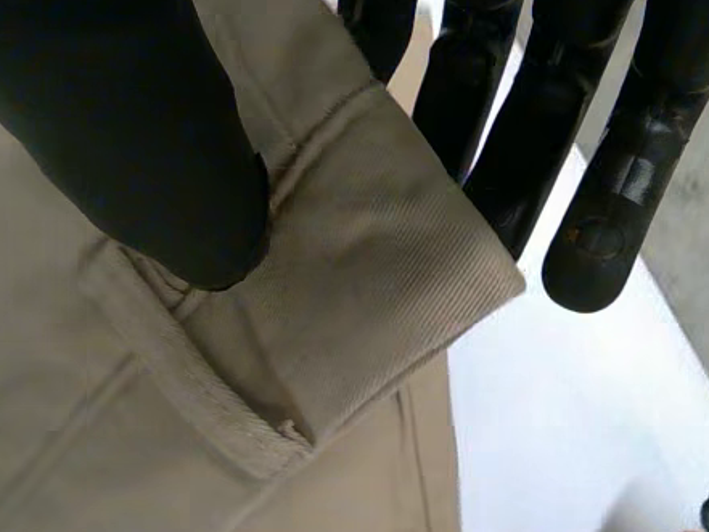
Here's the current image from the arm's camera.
- Which of the spot at pixel (668, 394) and the spot at pixel (476, 352) is at the front, depth-wise?
- The spot at pixel (476, 352).
- Camera-wise, the spot at pixel (521, 20) or the spot at pixel (470, 365), which is closer?
- The spot at pixel (470, 365).
- Along the viewing direction, how far away is the spot at pixel (560, 409)?
- 41.2 centimeters.
- Estimate the distance that separates the spot at pixel (521, 20) and the spot at pixel (470, 365).
- 46.1 centimeters.
- Please identify which of the spot at pixel (523, 375) and the spot at pixel (704, 266) is nearest the camera.
- The spot at pixel (523, 375).
- From the spot at pixel (476, 352), how far is the spot at pixel (560, 409)?
- 8.0 centimeters.
